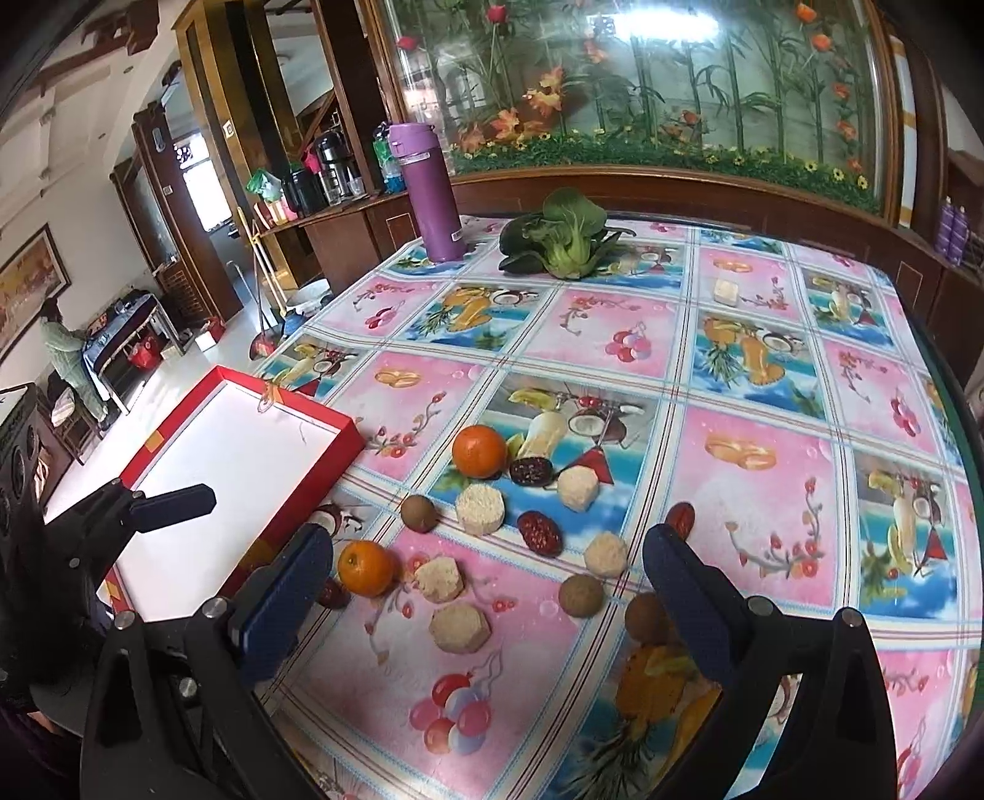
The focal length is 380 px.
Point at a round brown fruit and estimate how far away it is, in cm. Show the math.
Position in the image: (418, 512)
Endpoints: (404, 499), (433, 528)
Span in pixels = sqrt((433 - 404)^2 + (528 - 499)^2) = 41 px
Physical span: about 2.4 cm
Depth = focal length * physical span / span in pixels = 380 * 2.4 / 41 = 22.2 cm
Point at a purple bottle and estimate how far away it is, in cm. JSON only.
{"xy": [415, 145], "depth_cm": 40.2}
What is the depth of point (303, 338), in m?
0.425
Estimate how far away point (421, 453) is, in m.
0.268
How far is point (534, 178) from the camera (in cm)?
108.4
